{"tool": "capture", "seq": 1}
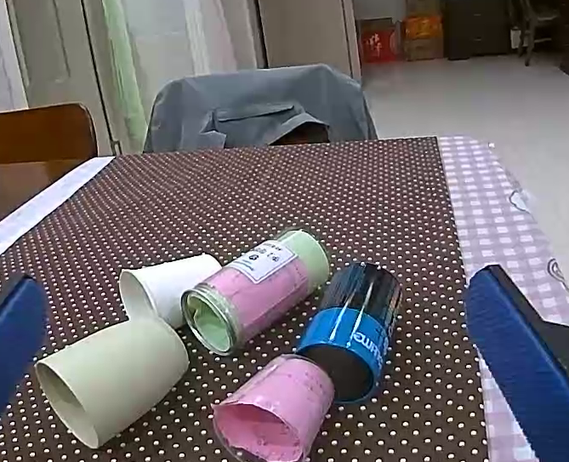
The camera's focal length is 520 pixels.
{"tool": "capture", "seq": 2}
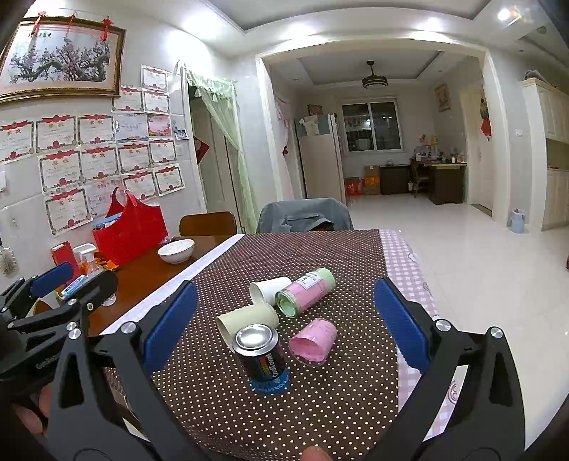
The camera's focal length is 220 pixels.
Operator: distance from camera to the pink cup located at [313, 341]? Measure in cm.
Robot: Around 30.5 centimetres.
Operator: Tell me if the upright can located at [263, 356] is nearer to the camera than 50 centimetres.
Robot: yes
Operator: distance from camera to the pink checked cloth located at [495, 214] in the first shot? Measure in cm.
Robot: 60.3 centimetres, roughly.
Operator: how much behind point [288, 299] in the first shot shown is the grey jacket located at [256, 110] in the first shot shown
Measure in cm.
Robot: 67.2 centimetres.
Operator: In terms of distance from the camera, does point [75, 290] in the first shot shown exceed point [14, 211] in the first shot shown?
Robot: no
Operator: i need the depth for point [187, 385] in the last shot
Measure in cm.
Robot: It's roughly 28.7 centimetres from the lens.
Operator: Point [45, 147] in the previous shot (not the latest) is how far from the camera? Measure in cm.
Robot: That's 117.6 centimetres.
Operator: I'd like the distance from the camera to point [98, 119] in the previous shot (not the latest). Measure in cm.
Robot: Its depth is about 259.3 centimetres.
